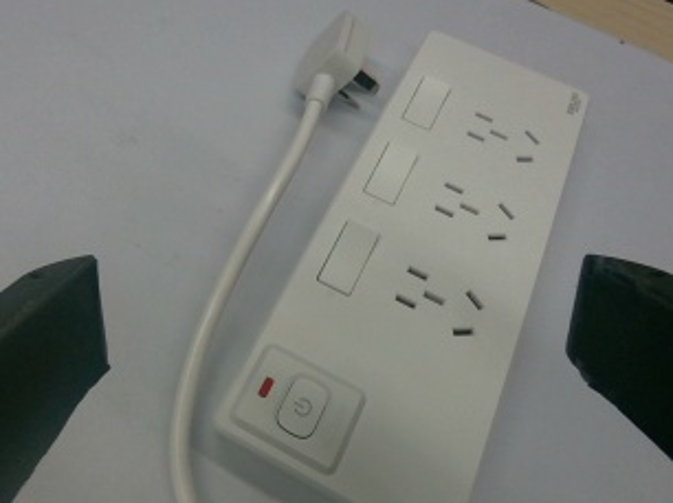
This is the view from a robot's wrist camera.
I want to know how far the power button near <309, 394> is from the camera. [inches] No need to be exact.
Roughly 6 inches.

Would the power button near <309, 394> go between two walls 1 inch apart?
yes

